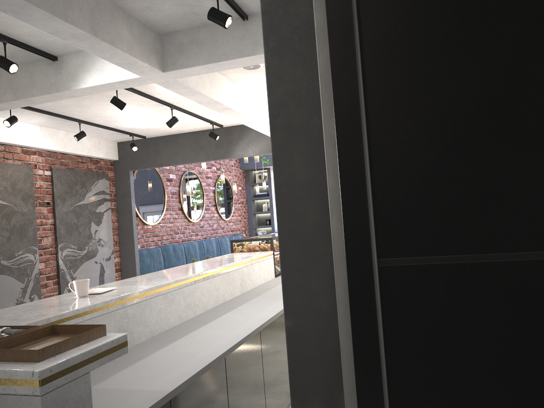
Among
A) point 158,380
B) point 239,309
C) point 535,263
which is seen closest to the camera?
point 535,263

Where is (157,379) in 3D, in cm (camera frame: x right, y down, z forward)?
(-50, 75, 205)

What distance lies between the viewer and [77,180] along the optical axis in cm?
707

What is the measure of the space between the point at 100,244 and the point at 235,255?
10.9ft

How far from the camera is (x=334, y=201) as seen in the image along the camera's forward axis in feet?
3.28

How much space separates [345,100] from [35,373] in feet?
3.55

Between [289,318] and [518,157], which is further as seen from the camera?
[289,318]

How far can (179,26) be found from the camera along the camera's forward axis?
3.53m

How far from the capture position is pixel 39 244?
20.8ft

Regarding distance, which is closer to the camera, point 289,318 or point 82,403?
point 289,318

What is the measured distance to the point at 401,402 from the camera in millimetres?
970

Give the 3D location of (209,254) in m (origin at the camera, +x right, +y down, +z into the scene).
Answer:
(-1.44, 1.06, 10.81)

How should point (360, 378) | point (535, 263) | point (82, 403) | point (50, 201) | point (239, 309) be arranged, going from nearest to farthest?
1. point (535, 263)
2. point (360, 378)
3. point (82, 403)
4. point (239, 309)
5. point (50, 201)

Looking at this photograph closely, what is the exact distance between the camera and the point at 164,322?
9.87 ft

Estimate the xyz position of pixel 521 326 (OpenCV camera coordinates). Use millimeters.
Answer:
(478, 226, 903)

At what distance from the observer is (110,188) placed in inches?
311

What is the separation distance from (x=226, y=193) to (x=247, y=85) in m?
7.44

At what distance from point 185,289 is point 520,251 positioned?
2668mm

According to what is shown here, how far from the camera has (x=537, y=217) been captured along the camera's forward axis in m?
0.89

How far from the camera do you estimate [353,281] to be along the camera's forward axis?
983 mm

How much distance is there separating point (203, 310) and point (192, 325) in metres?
0.45

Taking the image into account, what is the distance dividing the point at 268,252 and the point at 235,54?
2340mm
